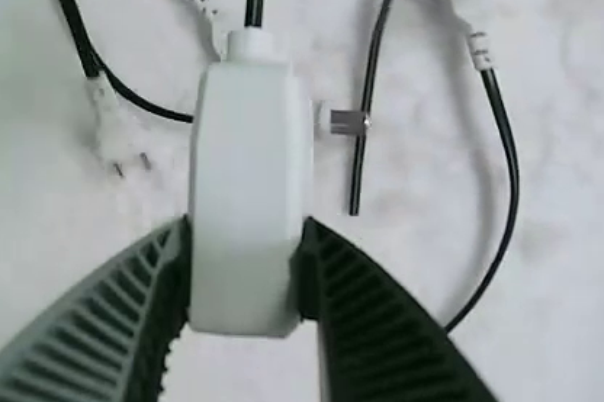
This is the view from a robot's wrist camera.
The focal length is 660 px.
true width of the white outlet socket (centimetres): 2.2
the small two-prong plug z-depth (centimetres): 28.0
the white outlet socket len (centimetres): 6.0
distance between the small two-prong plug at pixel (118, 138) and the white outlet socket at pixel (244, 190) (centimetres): 16.7
